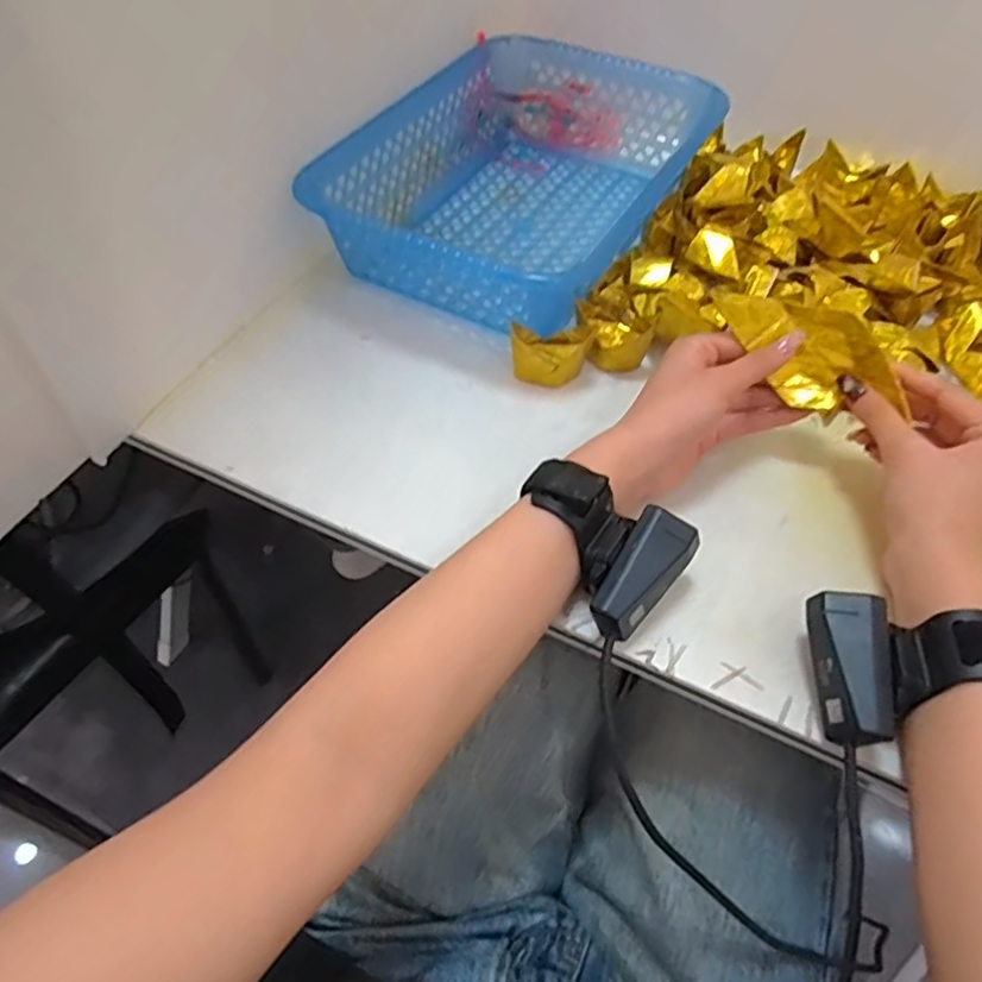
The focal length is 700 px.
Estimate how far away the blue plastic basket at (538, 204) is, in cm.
58.3
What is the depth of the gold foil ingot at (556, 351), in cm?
49.5
